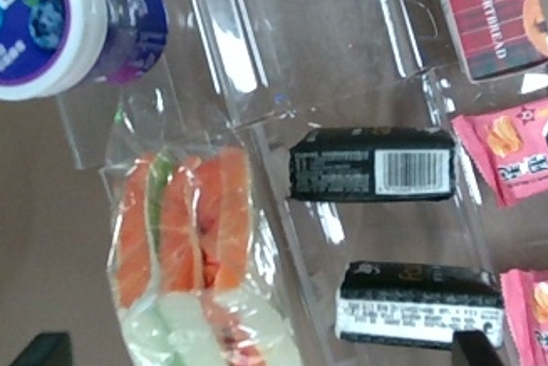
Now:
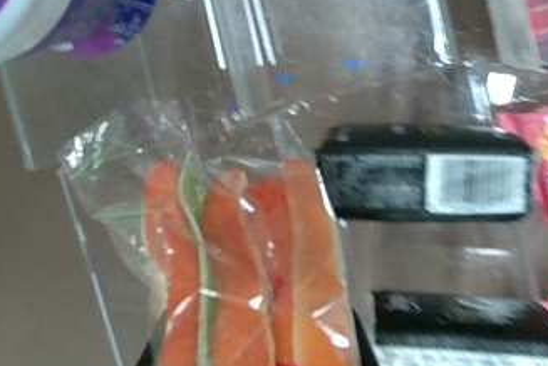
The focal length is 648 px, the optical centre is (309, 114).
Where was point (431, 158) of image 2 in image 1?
[377, 152]
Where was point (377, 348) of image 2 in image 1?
[342, 301]
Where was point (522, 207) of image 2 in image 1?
[448, 188]
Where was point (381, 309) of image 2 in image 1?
[350, 273]
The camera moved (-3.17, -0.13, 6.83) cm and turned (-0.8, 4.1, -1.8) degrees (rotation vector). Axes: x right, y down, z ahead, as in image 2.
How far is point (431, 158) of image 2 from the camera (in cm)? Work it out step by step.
In image 1: (377, 152)
Lens distortion: small
With the camera's turn undone = (377, 152) rotated by (0.8, -4.1, 1.8) degrees = (329, 144)
Parallax in x = 329 − 431 = -102 px
Pixels from centre = 329 − 309 = 20 px
Depth = (focal length × move right − pixels from centre × move ahead) / parallax = (648 × (-3.17) − 20 × 6.83) / (-102) = (-2054.16 − 136.6) / (-102) = -2190.76 / (-102) = 21.5 cm
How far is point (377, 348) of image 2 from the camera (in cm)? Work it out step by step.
In image 1: (342, 301)
Lens distortion: small
With the camera's turn undone = (342, 301) rotated by (0.8, -4.1, 1.8) degrees = (290, 291)
Parallax in x = 290 − 377 = -87 px
Pixels from centre = 290 − 309 = -19 px
Depth = (focal length × move right − pixels from centre × move ahead) / parallax = (648 × (-3.17) − (-19) × 6.83) / (-87) = (-2054.16 − (-129.77)) / (-87) = -1924.39 / (-87) = 22.1 cm
